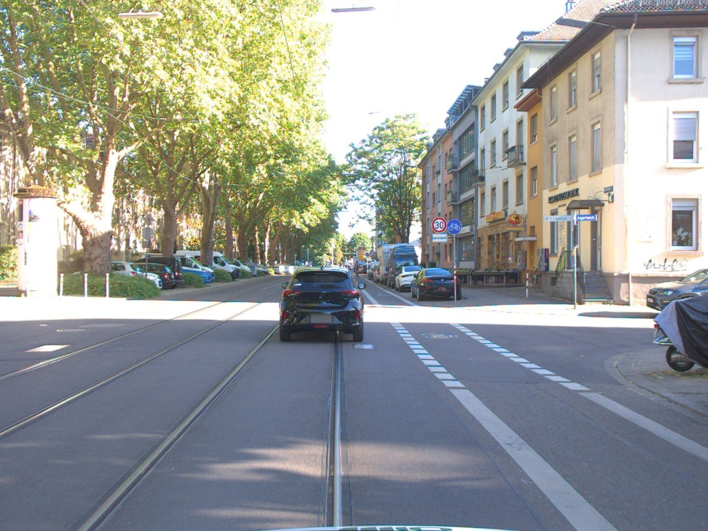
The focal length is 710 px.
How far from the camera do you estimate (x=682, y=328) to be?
10.5 meters

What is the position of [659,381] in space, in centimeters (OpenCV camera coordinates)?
(428, 155, 1001)

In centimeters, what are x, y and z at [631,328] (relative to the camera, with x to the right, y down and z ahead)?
(725, 157, 1866)

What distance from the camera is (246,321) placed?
751 inches

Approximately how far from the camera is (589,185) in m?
28.6

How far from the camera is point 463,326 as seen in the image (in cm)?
1810

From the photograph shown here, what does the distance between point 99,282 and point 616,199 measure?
21175 millimetres

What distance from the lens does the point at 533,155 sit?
39.7 m

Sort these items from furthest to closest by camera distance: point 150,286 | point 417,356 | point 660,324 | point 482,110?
point 482,110 > point 150,286 > point 417,356 > point 660,324

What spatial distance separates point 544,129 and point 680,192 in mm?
9917

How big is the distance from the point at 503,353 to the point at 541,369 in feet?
6.52

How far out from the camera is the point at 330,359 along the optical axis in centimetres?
1171

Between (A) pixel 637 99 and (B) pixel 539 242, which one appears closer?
(A) pixel 637 99

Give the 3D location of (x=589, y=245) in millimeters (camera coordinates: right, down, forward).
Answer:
(9480, -768, 28743)

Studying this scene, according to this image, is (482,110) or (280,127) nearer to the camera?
(280,127)

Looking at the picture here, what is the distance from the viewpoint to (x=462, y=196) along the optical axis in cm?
6253

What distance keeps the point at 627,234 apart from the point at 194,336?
17311 mm

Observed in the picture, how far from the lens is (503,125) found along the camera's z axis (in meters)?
47.1

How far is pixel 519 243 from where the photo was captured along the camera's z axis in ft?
143

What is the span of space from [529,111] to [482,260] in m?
15.0

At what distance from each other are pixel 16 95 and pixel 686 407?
32.9 meters

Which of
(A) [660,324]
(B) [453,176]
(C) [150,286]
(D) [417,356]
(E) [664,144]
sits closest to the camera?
(A) [660,324]

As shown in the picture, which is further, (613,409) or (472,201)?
(472,201)
